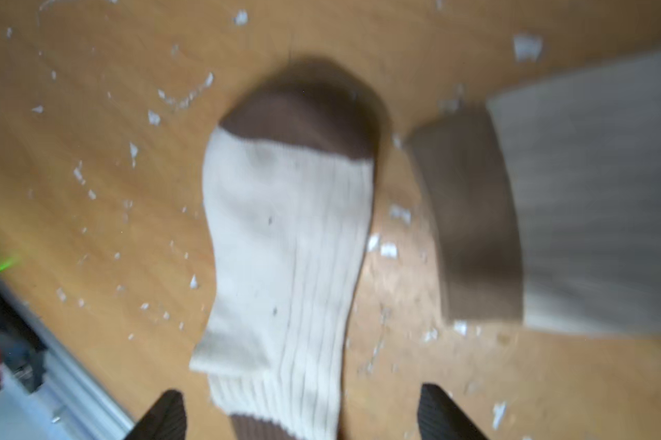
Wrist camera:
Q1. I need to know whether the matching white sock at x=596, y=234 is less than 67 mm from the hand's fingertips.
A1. no

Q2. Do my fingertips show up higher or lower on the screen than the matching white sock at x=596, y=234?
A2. lower

